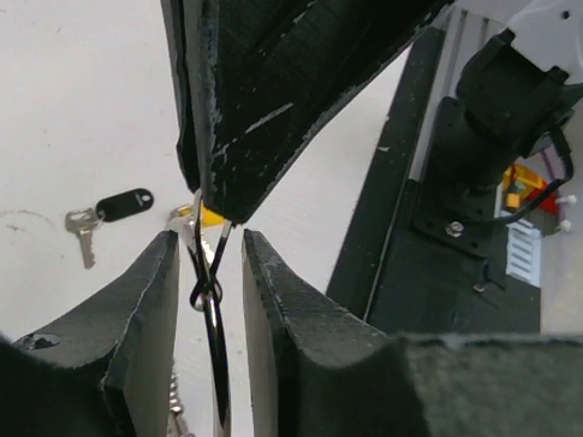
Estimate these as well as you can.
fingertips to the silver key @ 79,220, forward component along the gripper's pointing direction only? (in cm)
15.3 centimetres
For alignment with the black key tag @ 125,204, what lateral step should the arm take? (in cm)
left 7.4 centimetres
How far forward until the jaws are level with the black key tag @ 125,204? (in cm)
17.2 centimetres
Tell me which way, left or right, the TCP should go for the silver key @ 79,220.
left
